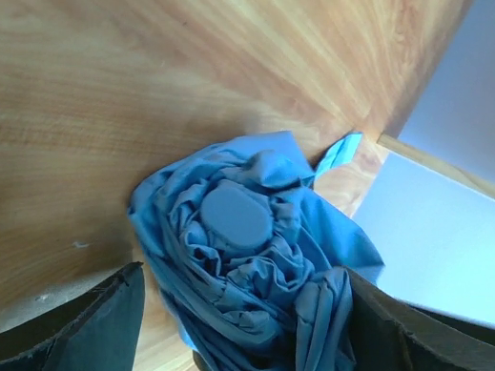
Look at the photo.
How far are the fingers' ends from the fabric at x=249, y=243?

2.0 cm

